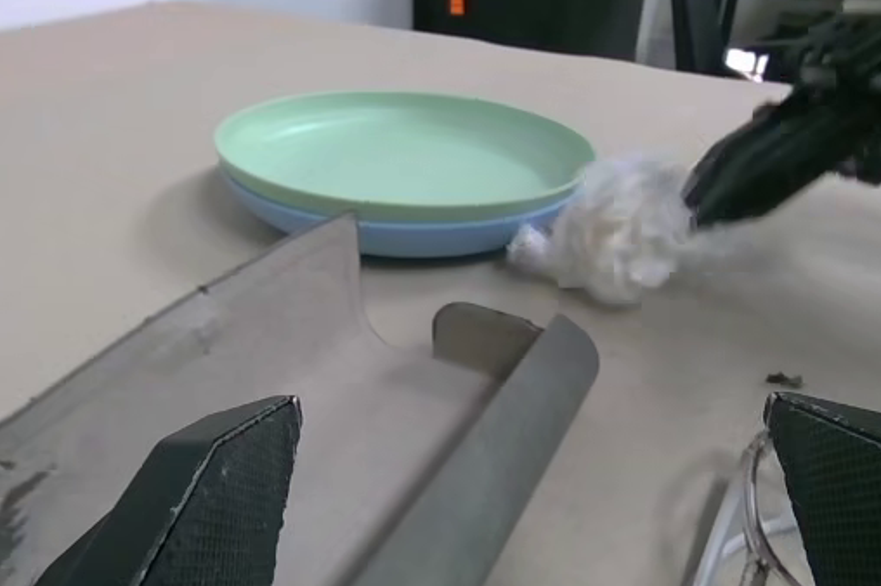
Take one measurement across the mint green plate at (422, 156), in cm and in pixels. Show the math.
Real size ≈ 18.3 cm
Edge pixels: (221, 156), (593, 156)
Size in the image = 593 − 221 = 372 px
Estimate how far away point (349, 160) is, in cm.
38.6
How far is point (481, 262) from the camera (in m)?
0.311
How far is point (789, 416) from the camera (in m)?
0.093
